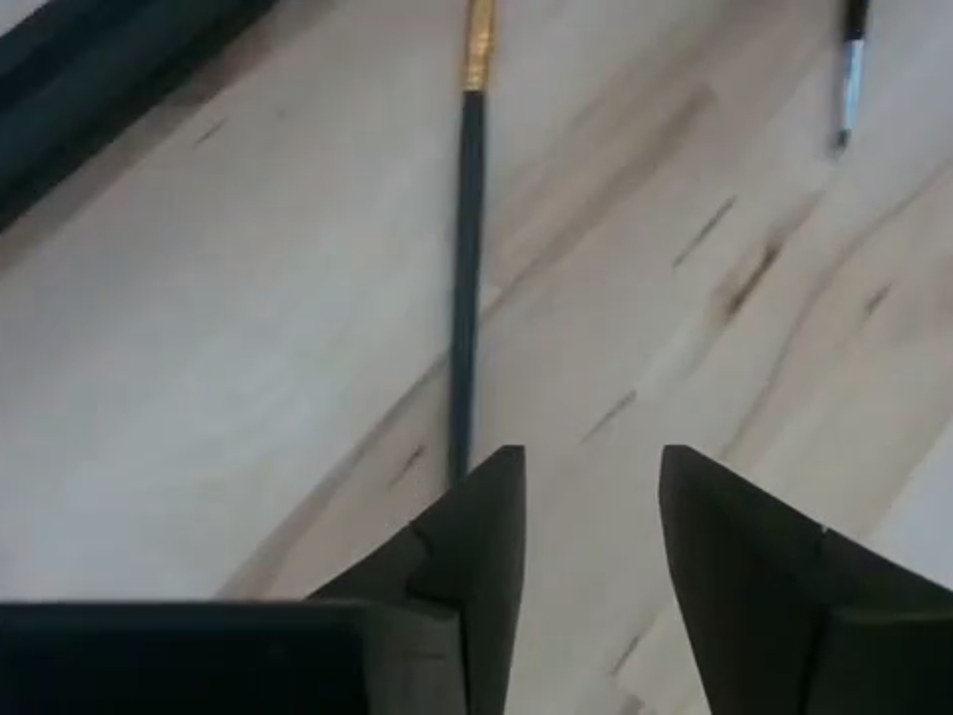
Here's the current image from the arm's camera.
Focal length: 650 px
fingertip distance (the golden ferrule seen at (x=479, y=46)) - 13.0cm
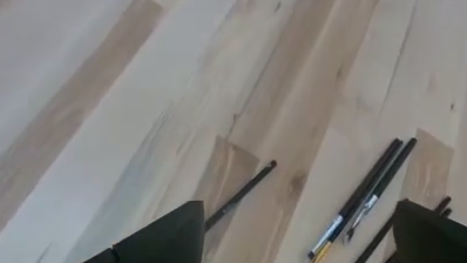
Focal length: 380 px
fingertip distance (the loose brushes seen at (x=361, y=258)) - 22.5cm
